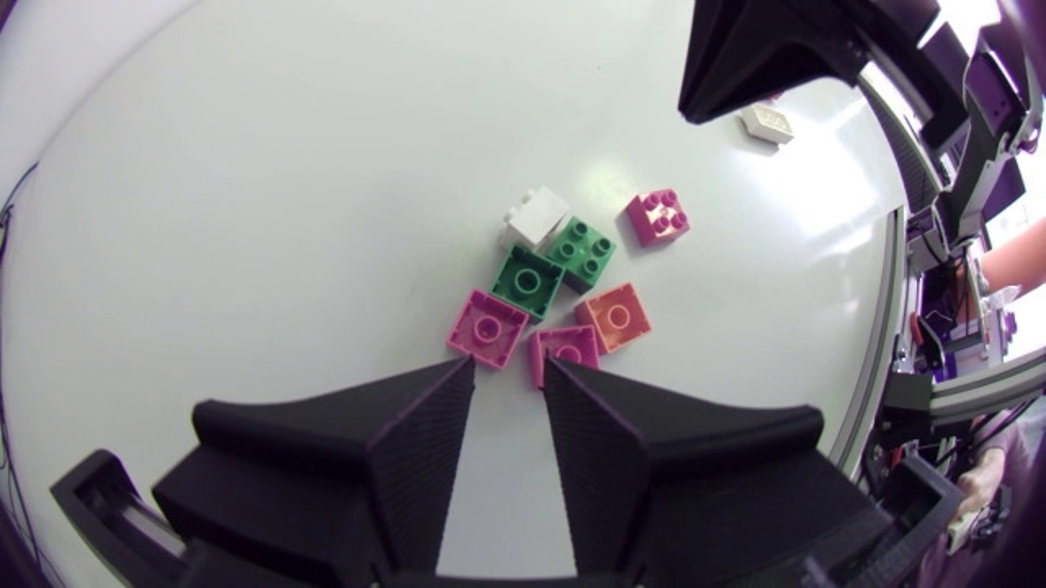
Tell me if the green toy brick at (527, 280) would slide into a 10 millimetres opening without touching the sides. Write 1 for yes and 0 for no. 0
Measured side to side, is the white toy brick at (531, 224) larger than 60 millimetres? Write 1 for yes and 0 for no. 0
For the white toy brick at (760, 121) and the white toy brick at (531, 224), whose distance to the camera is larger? The white toy brick at (760, 121).
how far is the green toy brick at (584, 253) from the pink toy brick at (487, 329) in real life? 68 millimetres.
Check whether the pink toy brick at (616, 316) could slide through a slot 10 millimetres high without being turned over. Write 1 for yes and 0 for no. 0
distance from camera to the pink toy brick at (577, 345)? 190 millimetres.
